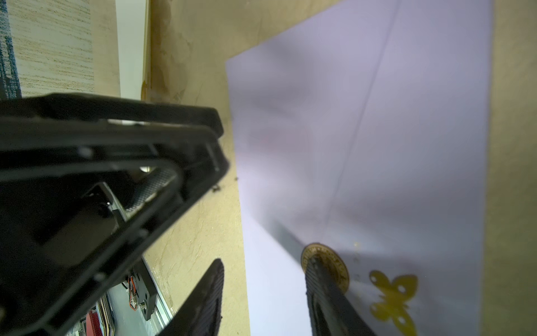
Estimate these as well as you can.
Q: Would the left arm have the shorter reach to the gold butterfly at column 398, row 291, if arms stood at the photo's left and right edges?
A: no
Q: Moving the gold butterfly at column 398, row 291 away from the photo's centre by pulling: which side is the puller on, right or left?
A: right
